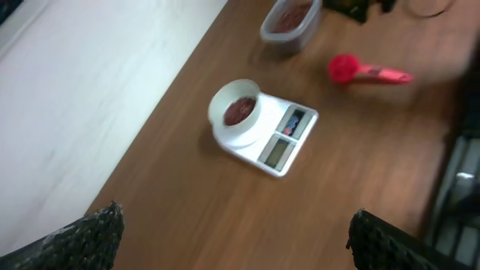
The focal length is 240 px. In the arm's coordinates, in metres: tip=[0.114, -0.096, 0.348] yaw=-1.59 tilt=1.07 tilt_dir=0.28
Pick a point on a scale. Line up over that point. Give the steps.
Scale: at (267, 145)
Where the gripper would land: (350, 264)
Offset right in the image ≈ -0.113 m
Offset up in the image ≈ 0.221 m
Image right, in the arm's axes = (cos(yaw), sin(yaw)) = (cos(-1.59), sin(-1.59)) = (-0.019, -1.000)
Image up, in the arm's axes = (-sin(yaw), cos(yaw)) = (1.000, -0.019)
Move = offset right × image right + offset up × image up = -0.113 × (-0.019, -1.000) + 0.221 × (1.000, -0.019) = (0.223, 0.109) m
Goal = tip + move = (0.114, -0.096) + (0.223, 0.109) = (0.337, 0.013) m
Length of the move = √(0.223² + 0.109²) = 0.248 m
Lined up already (within 0.02 m)? 0.248 ≥ 0.02, so no
